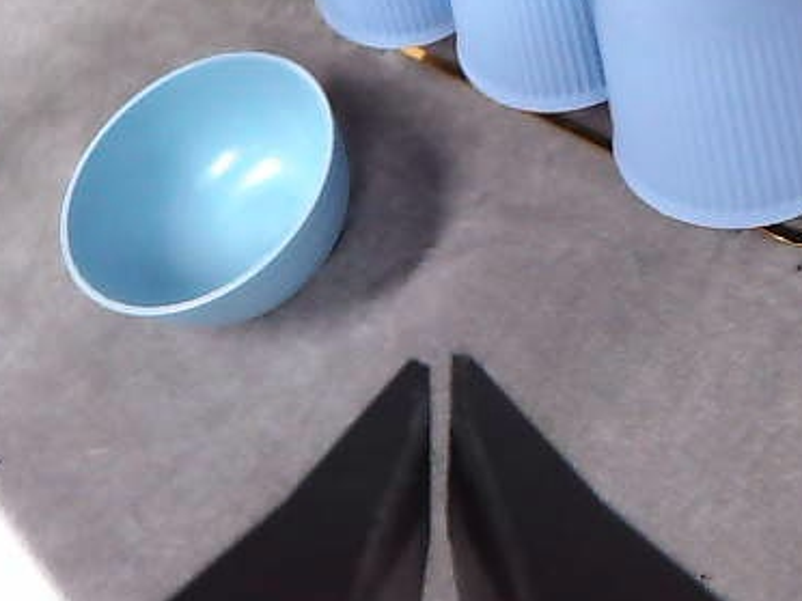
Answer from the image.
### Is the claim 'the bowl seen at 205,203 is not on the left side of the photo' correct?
no

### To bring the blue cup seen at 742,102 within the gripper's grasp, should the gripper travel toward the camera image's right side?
yes

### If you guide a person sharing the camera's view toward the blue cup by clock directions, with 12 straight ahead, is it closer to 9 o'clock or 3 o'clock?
3 o'clock

